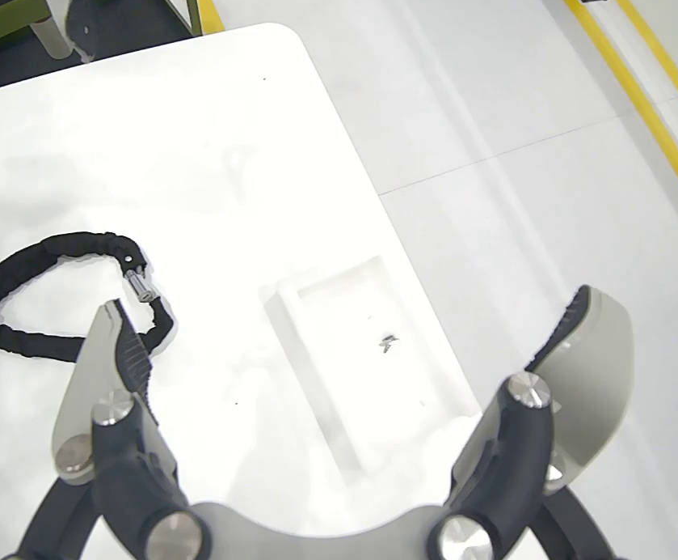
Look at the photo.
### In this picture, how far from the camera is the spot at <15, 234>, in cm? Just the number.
47.4

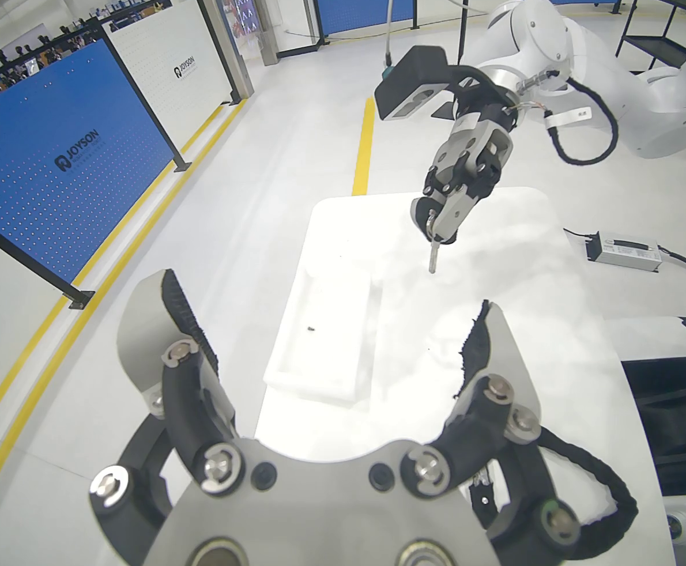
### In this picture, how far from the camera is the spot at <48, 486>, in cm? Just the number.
97.9

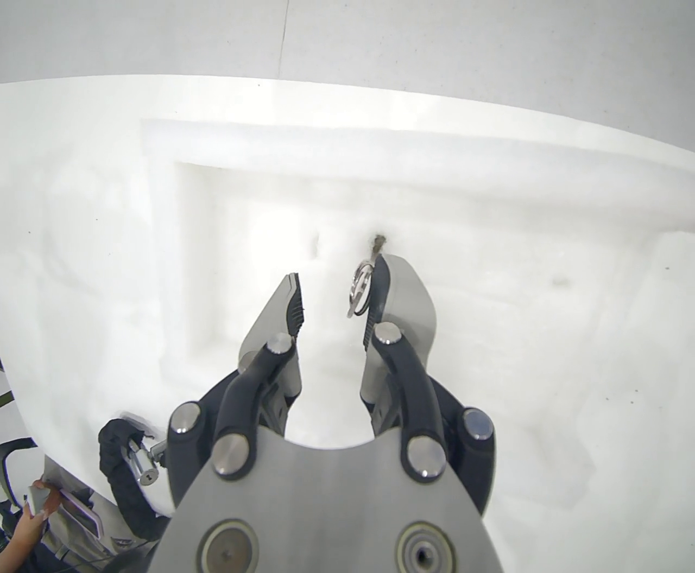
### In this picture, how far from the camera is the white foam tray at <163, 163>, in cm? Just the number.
13.0

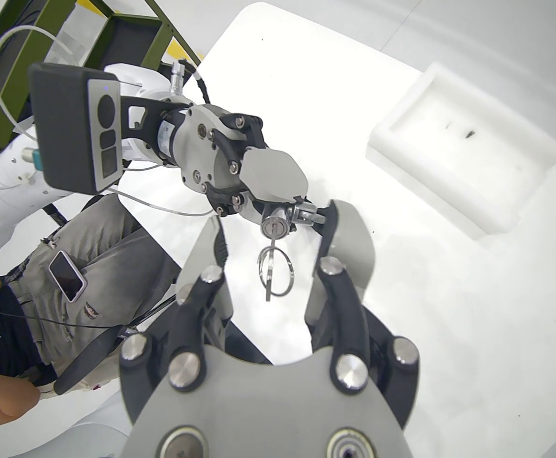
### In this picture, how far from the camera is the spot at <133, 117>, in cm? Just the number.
18.7

